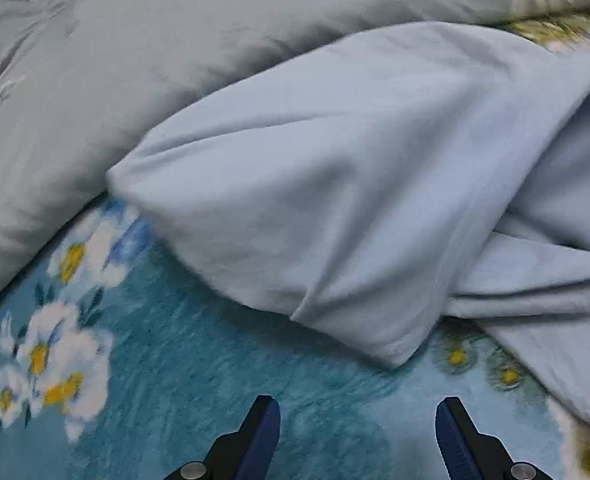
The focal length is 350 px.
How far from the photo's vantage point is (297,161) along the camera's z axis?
128 millimetres

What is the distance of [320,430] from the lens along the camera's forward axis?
0.498 feet

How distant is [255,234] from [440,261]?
3.01 inches

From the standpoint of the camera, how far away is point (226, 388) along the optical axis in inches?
6.71

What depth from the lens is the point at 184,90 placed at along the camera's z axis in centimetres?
21.1

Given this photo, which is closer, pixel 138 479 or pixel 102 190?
pixel 138 479

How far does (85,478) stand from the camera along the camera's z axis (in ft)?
0.535

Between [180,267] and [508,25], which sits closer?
[180,267]

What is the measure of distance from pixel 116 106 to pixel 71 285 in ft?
0.441

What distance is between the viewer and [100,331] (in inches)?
7.97

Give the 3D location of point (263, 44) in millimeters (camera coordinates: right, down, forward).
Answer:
(-27, -137, 217)

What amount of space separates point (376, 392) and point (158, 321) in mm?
131

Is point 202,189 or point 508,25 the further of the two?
point 508,25

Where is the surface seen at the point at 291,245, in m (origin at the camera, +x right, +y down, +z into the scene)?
(-0.001, 0.002, 0.136)

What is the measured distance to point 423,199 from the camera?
0.448 feet

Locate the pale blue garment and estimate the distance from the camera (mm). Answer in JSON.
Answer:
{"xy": [377, 206], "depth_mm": 134}

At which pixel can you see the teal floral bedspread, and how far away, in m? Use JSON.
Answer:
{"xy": [189, 366], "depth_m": 0.180}

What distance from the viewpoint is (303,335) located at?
0.175 m

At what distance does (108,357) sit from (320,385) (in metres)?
0.137

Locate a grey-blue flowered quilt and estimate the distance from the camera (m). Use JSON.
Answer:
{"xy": [120, 52], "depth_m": 0.287}
